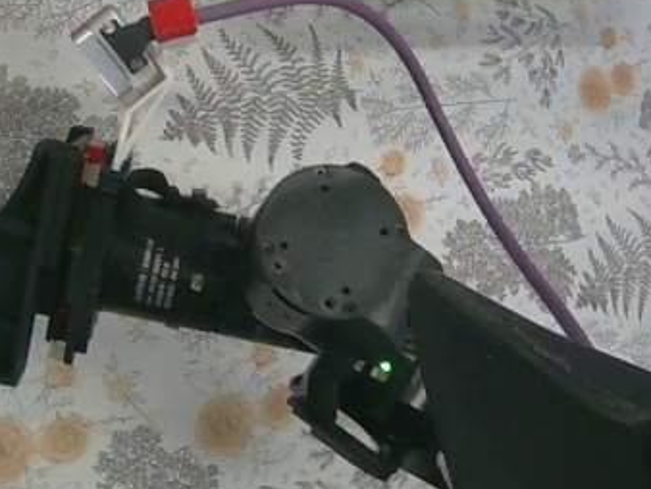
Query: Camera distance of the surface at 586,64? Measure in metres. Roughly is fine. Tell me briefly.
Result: The camera is 0.70m from the surface at 586,64.
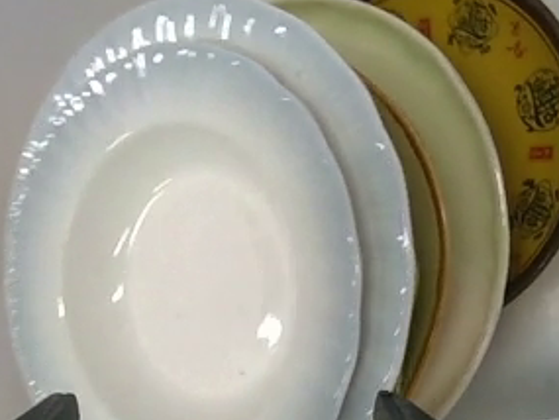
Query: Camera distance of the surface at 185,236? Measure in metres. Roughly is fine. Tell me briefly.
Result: The camera is 0.32m from the surface at 185,236.
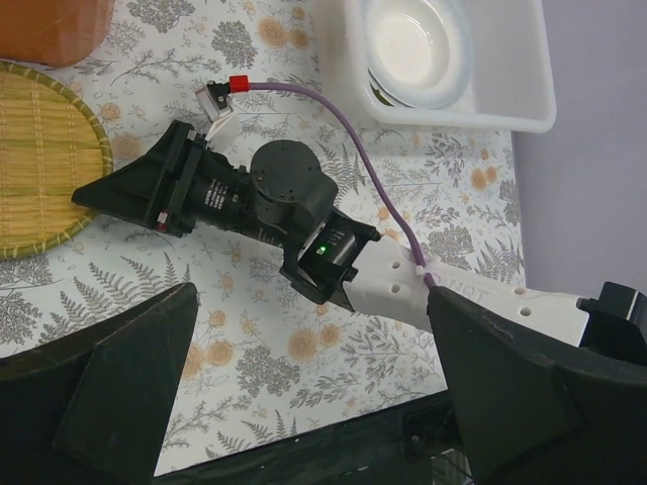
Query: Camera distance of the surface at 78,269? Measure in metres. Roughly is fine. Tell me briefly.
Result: The camera is 0.39m from the surface at 78,269.
